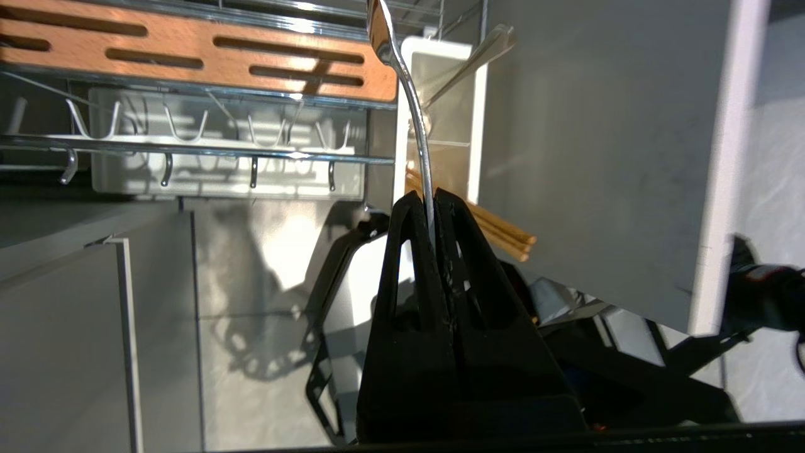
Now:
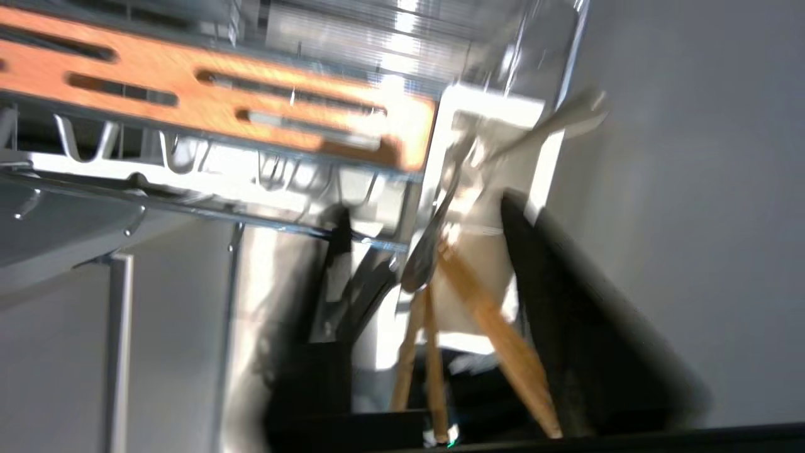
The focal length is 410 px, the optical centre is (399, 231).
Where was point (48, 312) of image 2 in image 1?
[78, 283]
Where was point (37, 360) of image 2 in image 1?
[75, 327]
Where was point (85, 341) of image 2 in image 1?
[103, 317]
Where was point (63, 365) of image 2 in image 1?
[92, 337]
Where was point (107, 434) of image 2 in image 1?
[126, 415]
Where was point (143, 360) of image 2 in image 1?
[143, 347]
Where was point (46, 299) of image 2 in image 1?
[74, 271]
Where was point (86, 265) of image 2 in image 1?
[94, 245]
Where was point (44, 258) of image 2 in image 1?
[70, 231]
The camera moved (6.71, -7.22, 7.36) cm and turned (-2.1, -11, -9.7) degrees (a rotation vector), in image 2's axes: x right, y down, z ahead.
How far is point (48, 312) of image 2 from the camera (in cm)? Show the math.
In image 1: (78, 283)
Lens distortion: small
With the camera's turn undone = (78, 283) rotated by (2.1, 11, 9.7) degrees = (187, 221)
Shift in x = 187 - 48 = 139 px
Pixels from centre = 187 - 399 = -212 px
Depth = (focal length * move right - pixels from centre * move ahead) / shift = (410 * 6.71 - (-212) * 7.36) / 139 = (2751.1 - (-1560.32)) / 139 = 4311.42 / 139 = 31.0 cm
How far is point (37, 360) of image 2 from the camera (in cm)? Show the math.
In image 1: (75, 327)
Lens distortion: small
With the camera's turn undone = (75, 327) rotated by (2.1, 11, 9.7) degrees = (180, 258)
Shift in x = 180 - 37 = 143 px
Pixels from centre = 180 - 399 = -219 px
Depth = (focal length * move right - pixels from centre * move ahead) / shift = (410 * 6.71 - (-219) * 7.36) / 143 = (2751.1 - (-1611.84)) / 143 = 4362.94 / 143 = 30.5 cm
